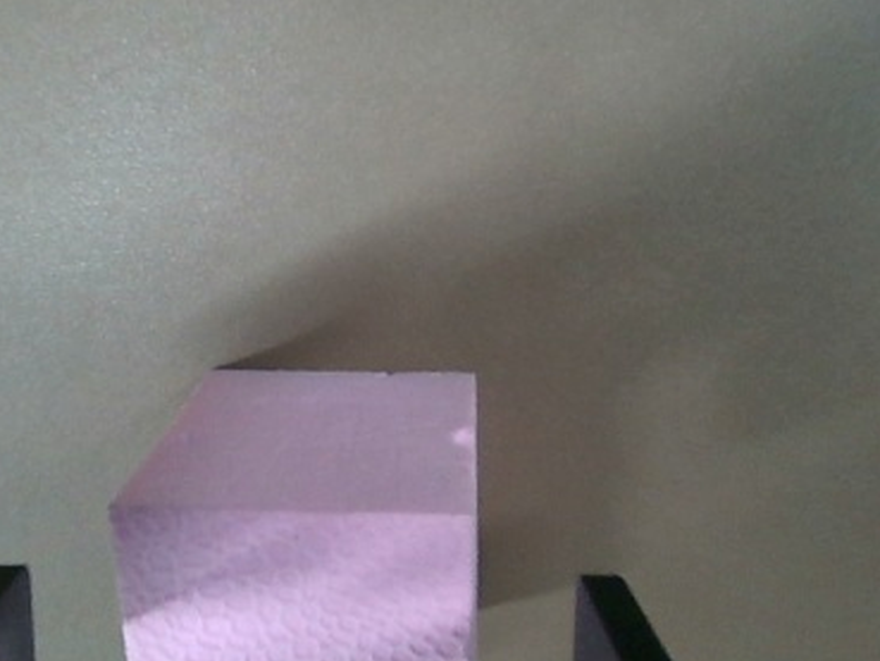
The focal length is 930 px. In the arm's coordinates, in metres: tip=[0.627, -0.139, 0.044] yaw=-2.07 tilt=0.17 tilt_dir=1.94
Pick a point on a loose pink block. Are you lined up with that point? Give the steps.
Loose pink block: at (299, 619)
Where the gripper would land: (304, 621)
Error right in the image ~ 0.002 m
Error up in the image ~ 0.009 m
Image right, in the arm's axes = (cos(yaw), sin(yaw)) = (cos(-2.07), sin(-2.07)) = (-0.479, -0.878)
Image up, in the arm's axes = (-sin(yaw), cos(yaw)) = (0.878, -0.479)
Move = error right * image right + error up * image up = 0.002 * (-0.479, -0.878) + 0.009 * (0.878, -0.479) = (0.007, -0.006) m
Goal = tip + move = (0.627, -0.139) + (0.007, -0.006) = (0.634, -0.145) m
Length of the move = sqrt(0.007**2 + (-0.006)**2) = 0.009 m
Lined up (within 0.02 m)? 0.009 < 0.02, so yes
